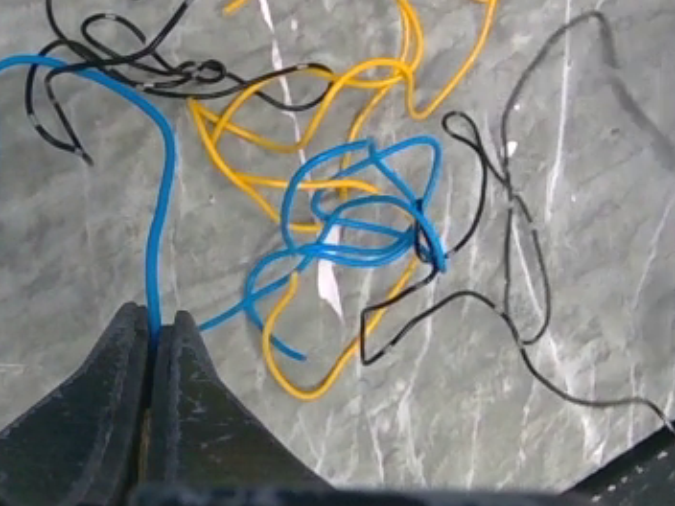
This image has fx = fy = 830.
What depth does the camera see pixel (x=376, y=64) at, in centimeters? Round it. About 27 cm.
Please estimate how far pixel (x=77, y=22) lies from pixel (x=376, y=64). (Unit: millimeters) About 99 mm.
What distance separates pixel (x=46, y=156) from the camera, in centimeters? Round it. About 21 cm.
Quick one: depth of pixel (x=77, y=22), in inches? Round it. About 8 in.
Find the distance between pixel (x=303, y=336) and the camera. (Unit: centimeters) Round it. About 26 cm.
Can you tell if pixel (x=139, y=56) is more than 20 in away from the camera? No.
